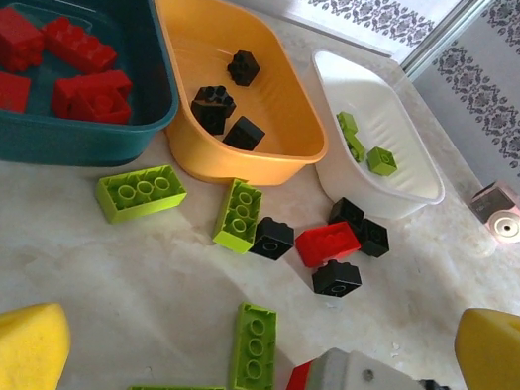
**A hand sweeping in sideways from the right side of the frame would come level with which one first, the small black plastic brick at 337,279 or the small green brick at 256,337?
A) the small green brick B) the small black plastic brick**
B)

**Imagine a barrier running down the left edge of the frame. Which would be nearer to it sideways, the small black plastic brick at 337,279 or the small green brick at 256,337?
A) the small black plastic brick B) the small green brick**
B)

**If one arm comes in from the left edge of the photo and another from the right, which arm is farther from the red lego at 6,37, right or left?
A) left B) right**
B)

